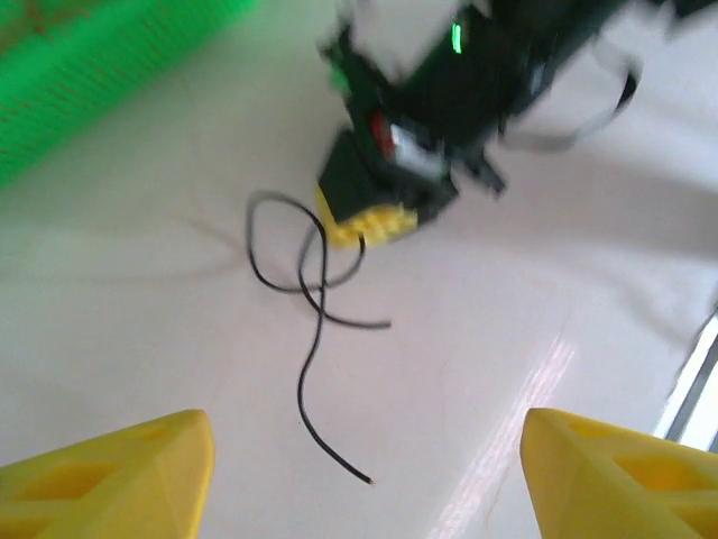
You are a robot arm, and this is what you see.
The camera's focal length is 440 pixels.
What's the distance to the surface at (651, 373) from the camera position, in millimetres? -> about 322 millimetres
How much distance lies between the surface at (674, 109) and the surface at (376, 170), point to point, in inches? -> about 13.6 inches
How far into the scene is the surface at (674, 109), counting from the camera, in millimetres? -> about 395 millimetres
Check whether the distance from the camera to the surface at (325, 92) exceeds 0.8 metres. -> no
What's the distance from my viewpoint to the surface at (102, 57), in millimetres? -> about 258 millimetres
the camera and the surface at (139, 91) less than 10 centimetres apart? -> no
